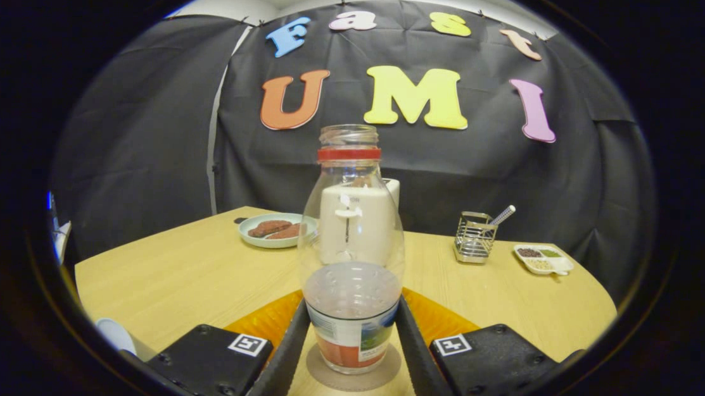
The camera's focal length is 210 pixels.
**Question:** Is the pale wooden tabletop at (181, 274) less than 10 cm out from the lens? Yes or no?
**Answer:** No.

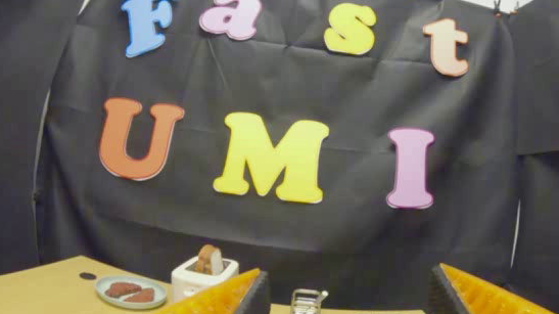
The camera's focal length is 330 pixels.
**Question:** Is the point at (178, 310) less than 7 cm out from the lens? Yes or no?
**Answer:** No.

